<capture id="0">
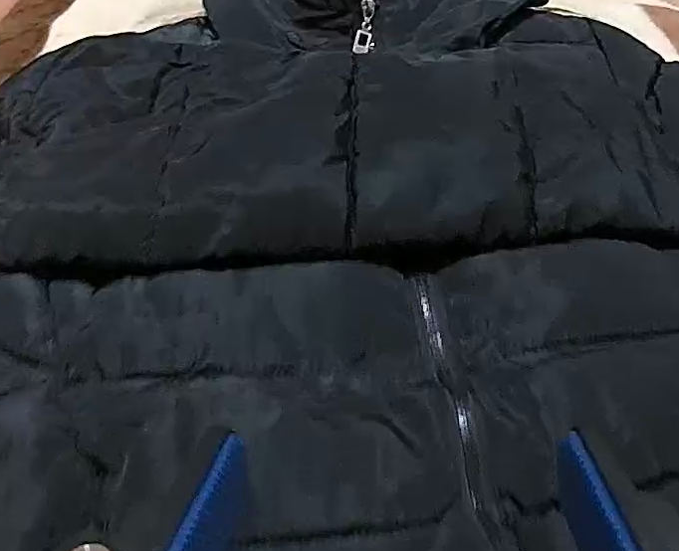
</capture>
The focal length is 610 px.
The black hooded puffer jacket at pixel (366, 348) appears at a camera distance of 260 millimetres.
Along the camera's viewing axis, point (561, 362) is 251 millimetres out.
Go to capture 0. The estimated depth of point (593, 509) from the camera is 86 millimetres.
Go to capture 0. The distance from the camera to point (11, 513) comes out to 188 millimetres.
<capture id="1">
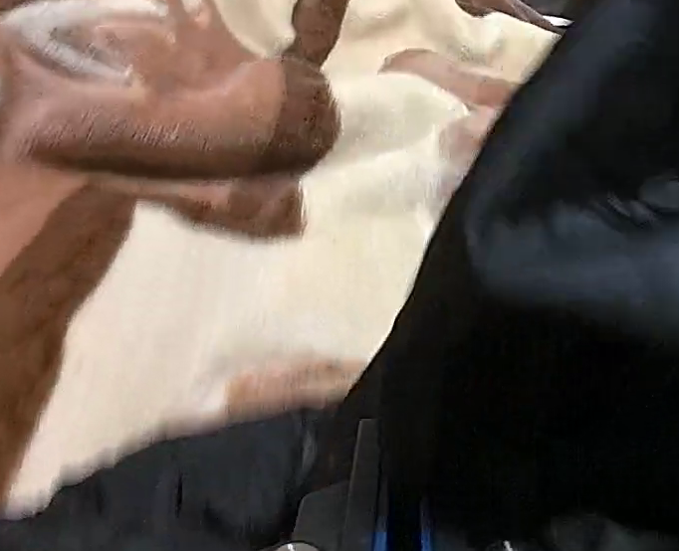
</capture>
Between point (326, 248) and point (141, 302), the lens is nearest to point (141, 302).
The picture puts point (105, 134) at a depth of 421 millimetres.
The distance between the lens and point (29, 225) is 373 millimetres.
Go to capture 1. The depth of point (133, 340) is 333 millimetres.
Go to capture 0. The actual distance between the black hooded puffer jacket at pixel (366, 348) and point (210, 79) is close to 175 millimetres.
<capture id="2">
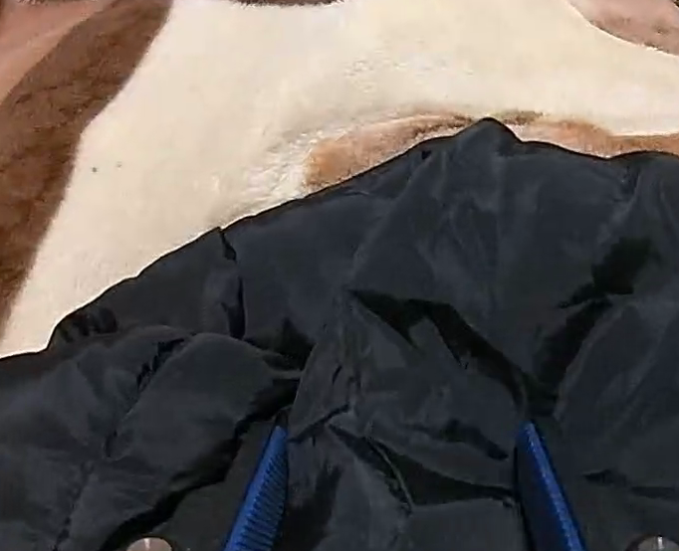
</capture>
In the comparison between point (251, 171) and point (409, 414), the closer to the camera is point (409, 414).
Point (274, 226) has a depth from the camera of 160 millimetres.
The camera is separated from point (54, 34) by 295 millimetres.
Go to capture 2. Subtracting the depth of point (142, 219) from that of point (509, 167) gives -45 millimetres.
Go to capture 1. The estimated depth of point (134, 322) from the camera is 343 millimetres.
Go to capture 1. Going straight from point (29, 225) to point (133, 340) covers 122 millimetres.
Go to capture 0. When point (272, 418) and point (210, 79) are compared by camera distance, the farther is point (210, 79).
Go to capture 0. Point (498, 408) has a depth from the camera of 237 millimetres.
